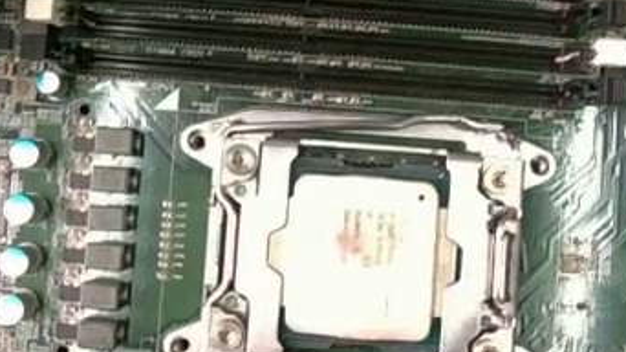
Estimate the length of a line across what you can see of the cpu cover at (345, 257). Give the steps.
Physical span ≈ 8.2 cm
Edge pixels: (208, 251), (517, 265)
Span in pixels = √((517 − 208)² + (265 − 251)²) = 309 px
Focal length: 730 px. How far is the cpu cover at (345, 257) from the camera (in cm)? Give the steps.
Depth = focal length × physical span / span in pixels = 730 × 8.2 / 309 = 19.4 cm
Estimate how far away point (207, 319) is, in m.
0.19
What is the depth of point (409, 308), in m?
0.19
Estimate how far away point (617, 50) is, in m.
0.18
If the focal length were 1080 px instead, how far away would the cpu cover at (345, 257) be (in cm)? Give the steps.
Depth = focal length × physical span / span in pixels = 1080 × 8.2 / 309 = 28.7 cm
